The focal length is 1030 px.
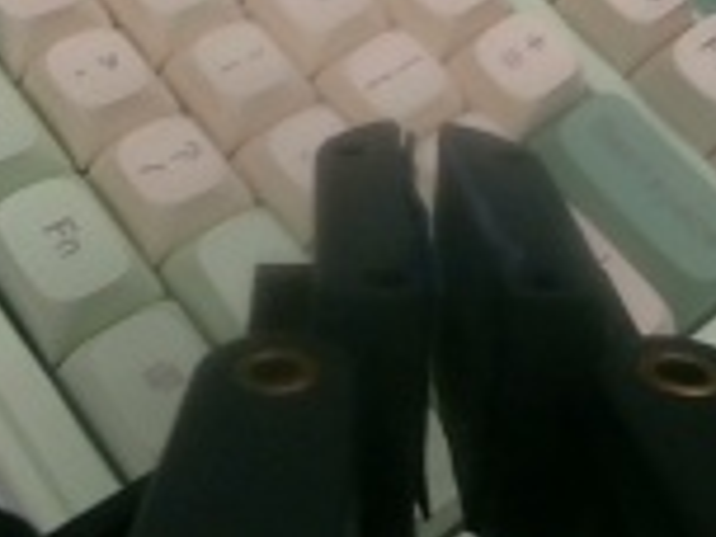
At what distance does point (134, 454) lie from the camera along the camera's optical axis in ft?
0.412

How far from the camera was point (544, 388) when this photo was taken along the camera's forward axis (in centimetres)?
7.5

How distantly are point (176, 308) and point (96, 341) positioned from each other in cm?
1.2

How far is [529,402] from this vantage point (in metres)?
0.076

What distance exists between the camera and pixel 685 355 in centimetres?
7.4

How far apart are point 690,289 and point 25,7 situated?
0.105 meters

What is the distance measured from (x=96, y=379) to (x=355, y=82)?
59 mm

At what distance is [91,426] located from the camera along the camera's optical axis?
0.430ft

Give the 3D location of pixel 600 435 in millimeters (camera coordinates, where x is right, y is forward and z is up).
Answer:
(17, 73, -12)

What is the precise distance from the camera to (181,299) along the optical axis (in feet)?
0.450

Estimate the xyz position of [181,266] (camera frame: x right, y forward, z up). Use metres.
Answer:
(-0.024, 0.137, 0.000)

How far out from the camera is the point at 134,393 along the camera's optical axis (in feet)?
0.414

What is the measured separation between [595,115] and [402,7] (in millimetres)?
36

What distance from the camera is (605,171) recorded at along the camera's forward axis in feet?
0.498

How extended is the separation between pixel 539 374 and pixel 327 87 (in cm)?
9.1

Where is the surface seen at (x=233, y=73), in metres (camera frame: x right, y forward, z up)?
(-0.019, 0.150, 0.029)

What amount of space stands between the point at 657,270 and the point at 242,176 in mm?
61

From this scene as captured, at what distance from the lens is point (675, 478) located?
0.064m
